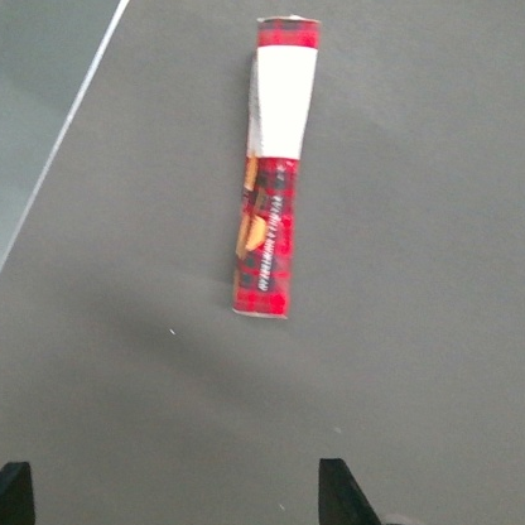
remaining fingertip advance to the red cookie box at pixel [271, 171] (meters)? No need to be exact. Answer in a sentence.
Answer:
The gripper's remaining advance to be level with the red cookie box at pixel [271, 171] is 0.21 m.
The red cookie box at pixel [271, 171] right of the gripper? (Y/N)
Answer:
Y
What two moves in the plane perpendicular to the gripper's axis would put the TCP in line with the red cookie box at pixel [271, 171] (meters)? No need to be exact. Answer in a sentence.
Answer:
To line the gripper up with the red cookie box at pixel [271, 171] in its own frame, it should move 0.06 m right and 0.12 m up.
